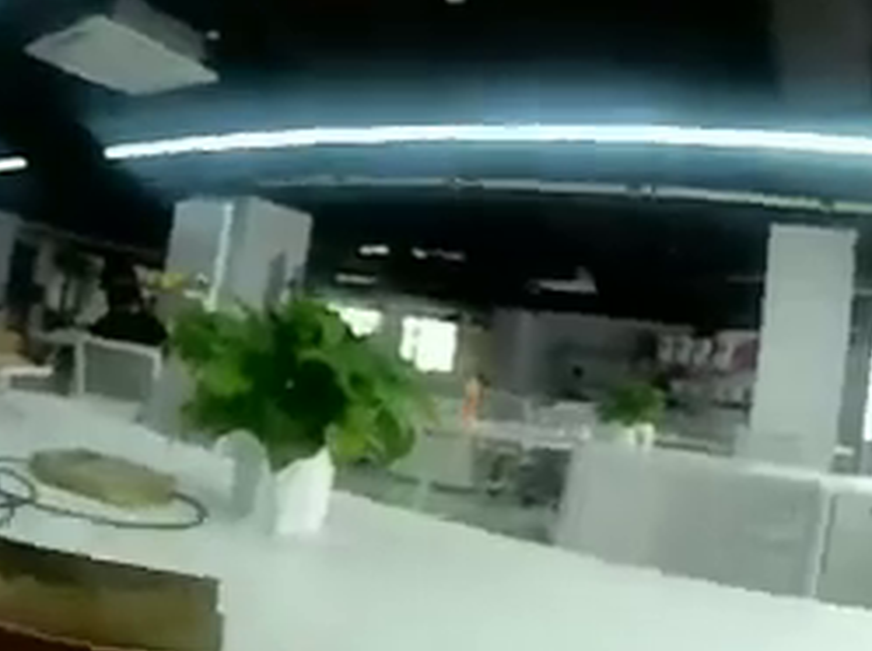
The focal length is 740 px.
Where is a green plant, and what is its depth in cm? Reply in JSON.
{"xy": [281, 372], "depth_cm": 89.2}
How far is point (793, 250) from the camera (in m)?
5.26
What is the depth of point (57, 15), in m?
3.44
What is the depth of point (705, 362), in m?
5.18
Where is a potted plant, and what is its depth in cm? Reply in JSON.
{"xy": [632, 407], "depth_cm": 384.3}
